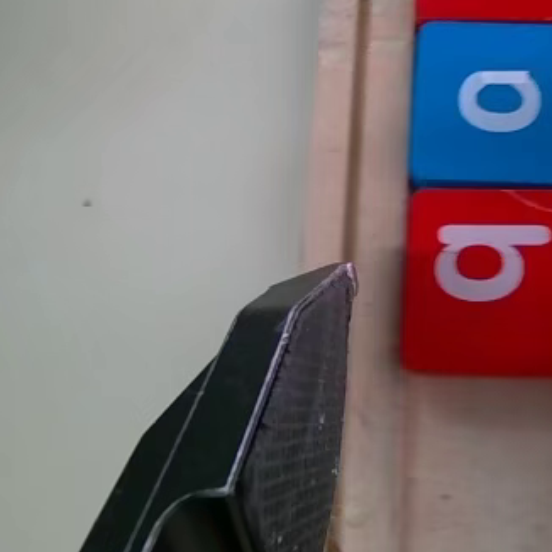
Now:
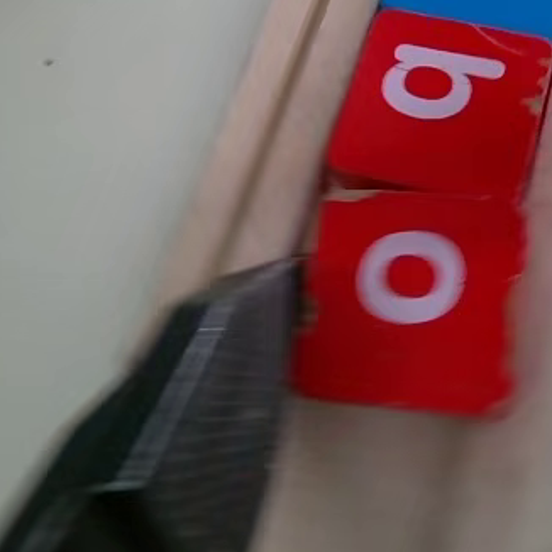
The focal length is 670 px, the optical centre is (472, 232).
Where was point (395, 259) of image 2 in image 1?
moved
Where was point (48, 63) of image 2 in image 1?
[87, 204]
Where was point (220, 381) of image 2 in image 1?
on the gripper
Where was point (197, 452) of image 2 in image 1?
on the gripper
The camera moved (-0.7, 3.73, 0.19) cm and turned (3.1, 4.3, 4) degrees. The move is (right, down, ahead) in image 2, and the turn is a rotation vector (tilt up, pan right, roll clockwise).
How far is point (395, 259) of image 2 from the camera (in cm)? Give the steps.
In image 1: it moved, so can't triangulate
Estimated depth ~ 10.2 cm
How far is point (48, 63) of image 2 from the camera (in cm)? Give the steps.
In image 1: (87, 204)
Lens distortion: too large to triangulate
Estimated depth ~ 12.2 cm
